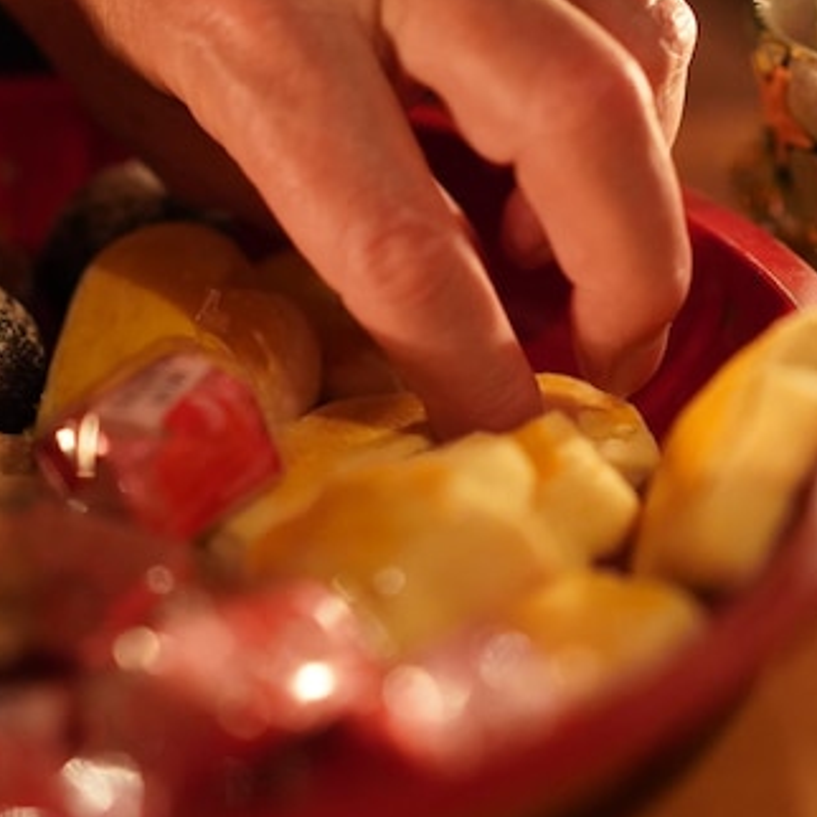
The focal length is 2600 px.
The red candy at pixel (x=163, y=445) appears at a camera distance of 358 millimeters.
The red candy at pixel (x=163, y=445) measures 32 millimeters across.
